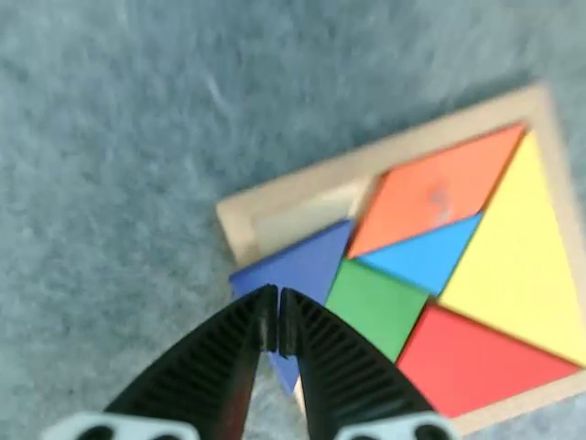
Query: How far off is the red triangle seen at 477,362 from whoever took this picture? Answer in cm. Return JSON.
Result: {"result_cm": 15.8}
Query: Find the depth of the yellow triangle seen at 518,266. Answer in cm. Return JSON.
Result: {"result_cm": 15.1}
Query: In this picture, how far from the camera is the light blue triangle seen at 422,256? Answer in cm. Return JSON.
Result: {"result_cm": 14.8}
